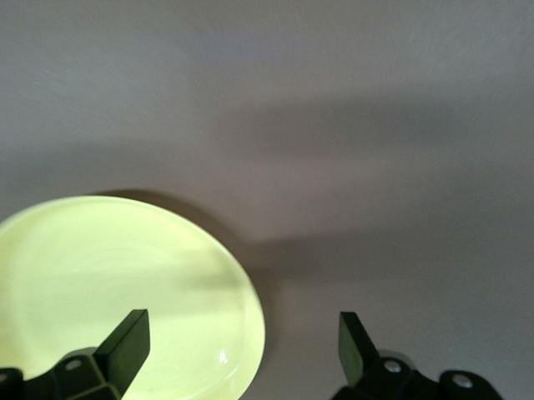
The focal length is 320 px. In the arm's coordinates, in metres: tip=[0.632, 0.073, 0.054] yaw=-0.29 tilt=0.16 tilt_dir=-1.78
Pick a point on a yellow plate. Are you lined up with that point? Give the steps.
Yellow plate: pixel (86, 260)
Spot straight below the gripper: (250, 277)
Offset right in the picture ~ -0.107 m
Offset up in the picture ~ 0.009 m
Picture right, in the arm's axes = (cos(yaw), sin(yaw)) = (cos(-0.29), sin(-0.29)) = (0.958, -0.286)
Picture up, in the arm's axes = (-sin(yaw), cos(yaw)) = (0.286, 0.958)
Move = offset right * picture right + offset up * picture up = -0.107 * (0.958, -0.286) + 0.009 * (0.286, 0.958) = (-0.100, 0.039) m
New position = tip + move = (0.632, 0.073) + (-0.100, 0.039) = (0.532, 0.112) m
Length of the move = sqrt((-0.100)**2 + 0.039**2) = 0.107 m
Lined up (within 0.02 m)? 0.107 >= 0.02, so no
